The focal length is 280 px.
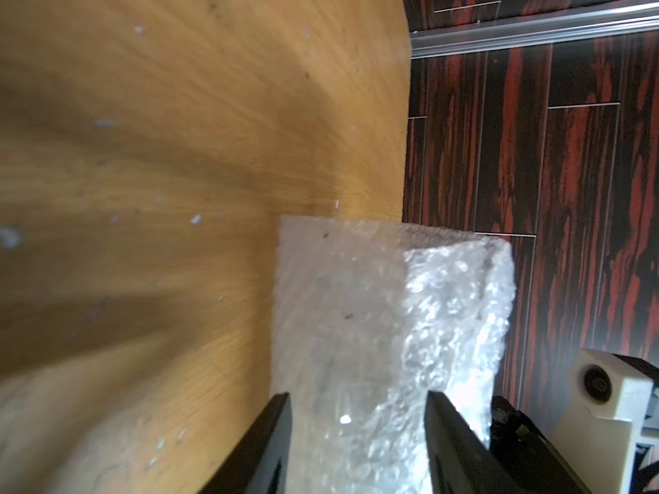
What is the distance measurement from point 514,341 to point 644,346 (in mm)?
204

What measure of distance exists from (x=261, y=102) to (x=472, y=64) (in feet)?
1.90

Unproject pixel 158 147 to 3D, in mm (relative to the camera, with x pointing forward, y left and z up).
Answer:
(92, 54, 29)

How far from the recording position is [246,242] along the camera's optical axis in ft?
0.44

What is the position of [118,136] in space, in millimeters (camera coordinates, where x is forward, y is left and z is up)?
(81, 58, 29)

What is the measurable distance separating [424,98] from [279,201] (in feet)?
1.79

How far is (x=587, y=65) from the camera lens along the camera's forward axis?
1.523ft

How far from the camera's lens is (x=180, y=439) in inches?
4.26

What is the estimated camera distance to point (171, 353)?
10.2cm

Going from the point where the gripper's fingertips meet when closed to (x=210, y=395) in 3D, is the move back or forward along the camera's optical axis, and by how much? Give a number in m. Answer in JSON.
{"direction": "forward", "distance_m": 0.026}

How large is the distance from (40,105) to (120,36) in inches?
1.13

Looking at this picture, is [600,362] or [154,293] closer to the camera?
[154,293]

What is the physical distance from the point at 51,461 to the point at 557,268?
0.66 meters

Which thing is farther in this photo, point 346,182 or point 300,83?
point 346,182

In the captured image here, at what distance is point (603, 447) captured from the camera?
0.499 ft

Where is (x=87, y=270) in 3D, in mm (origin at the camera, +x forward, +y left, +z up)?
(77, 63, -6)

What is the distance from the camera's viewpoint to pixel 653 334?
1.459 ft

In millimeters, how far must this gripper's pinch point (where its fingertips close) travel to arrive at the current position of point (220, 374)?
63

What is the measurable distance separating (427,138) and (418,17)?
0.20 meters

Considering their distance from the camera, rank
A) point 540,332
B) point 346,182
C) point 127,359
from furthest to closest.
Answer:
point 540,332, point 346,182, point 127,359

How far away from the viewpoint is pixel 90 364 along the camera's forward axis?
79 mm

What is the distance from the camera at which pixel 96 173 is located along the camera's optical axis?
3.03 inches

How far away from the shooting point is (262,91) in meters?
0.14

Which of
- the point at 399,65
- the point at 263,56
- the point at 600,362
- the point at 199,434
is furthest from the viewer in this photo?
the point at 399,65

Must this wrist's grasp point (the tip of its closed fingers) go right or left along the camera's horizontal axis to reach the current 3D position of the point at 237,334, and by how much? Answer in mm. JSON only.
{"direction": "left", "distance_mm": 50}

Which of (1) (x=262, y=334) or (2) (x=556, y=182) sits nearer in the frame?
(1) (x=262, y=334)

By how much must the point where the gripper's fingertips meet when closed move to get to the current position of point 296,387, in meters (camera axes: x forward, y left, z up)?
(0.047, 0.023, -0.016)
